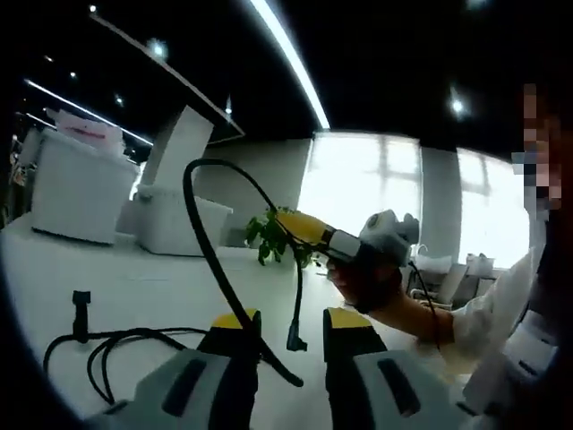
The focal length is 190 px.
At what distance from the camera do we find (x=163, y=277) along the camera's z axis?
362mm

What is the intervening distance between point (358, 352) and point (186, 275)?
1.676 feet

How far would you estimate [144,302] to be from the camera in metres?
0.217

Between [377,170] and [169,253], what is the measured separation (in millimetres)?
2559

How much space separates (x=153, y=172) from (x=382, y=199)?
320.3cm

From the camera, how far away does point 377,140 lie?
2469 mm

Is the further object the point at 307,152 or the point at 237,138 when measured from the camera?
the point at 237,138

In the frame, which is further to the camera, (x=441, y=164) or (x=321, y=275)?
(x=441, y=164)

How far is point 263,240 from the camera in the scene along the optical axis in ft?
3.342

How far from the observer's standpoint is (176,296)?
0.970 feet

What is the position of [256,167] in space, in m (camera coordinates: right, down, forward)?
(-0.640, -0.893, 3.164)

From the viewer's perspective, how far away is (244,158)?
10.929 ft

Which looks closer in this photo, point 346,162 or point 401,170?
point 401,170

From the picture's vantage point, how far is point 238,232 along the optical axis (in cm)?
298.8

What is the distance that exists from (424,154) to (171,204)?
297.1 centimetres

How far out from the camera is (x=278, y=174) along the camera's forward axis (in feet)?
9.668

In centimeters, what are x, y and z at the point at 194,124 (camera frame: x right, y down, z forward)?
(-157.1, -148.9, 244.9)

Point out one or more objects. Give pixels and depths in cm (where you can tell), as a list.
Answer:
- black Velcro strap (81,305)
- potted green plant (267,240): 97.7 cm
- black data cable (199,235)
- white table (134,287)
